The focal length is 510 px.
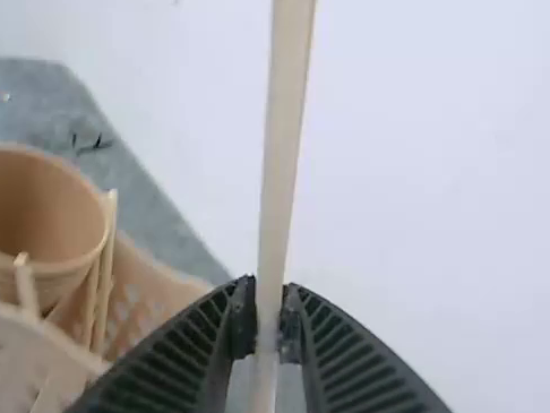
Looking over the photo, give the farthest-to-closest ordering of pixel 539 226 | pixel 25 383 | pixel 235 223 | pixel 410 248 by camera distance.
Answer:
pixel 235 223
pixel 410 248
pixel 539 226
pixel 25 383

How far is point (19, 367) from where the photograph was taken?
251mm

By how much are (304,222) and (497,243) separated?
174 mm

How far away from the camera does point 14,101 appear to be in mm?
547

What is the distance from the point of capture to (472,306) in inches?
16.32

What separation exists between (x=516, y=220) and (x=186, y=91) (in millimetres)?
340

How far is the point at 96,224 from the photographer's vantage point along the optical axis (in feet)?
0.928

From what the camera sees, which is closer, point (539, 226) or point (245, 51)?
point (539, 226)

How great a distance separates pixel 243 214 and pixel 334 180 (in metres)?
0.108

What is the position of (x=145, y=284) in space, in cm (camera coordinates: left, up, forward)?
(7.9, -4.8, 32.0)

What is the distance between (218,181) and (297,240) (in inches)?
4.11

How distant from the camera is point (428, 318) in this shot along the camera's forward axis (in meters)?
0.436

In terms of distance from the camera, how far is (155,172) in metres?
0.572

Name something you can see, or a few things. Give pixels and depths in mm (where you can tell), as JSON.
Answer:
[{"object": "white wall", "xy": [501, 148], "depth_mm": 381}, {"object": "pale wooden chopstick", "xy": [292, 92]}]

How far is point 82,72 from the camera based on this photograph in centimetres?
60.8

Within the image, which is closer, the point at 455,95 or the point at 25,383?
the point at 25,383

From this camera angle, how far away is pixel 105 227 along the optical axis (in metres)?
0.279

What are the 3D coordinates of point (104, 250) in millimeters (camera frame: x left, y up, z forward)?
(91, -24, 282)
